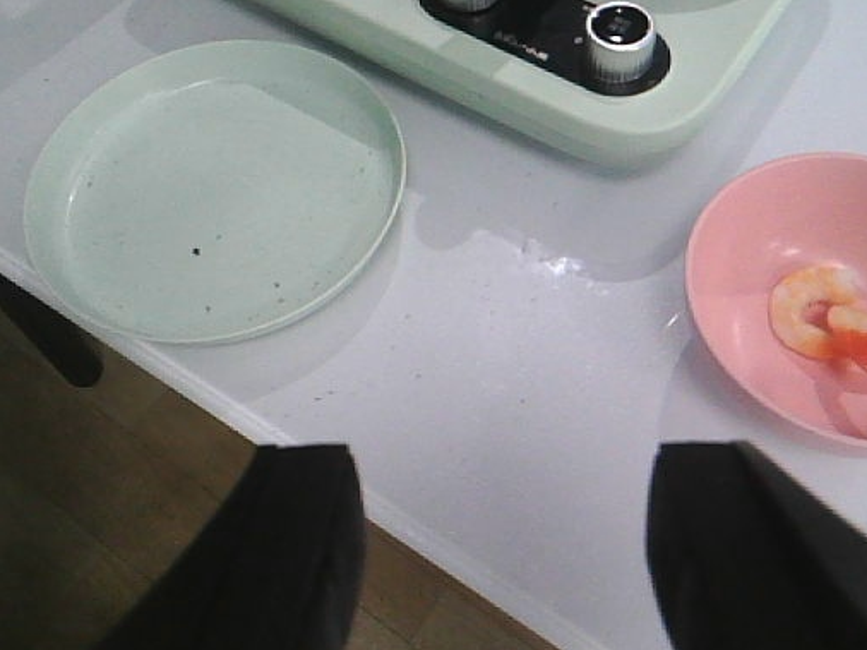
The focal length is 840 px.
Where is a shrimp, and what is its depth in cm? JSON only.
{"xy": [801, 302], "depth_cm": 37.9}
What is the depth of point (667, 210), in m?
0.43
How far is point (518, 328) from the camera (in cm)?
39.4
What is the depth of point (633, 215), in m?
0.43
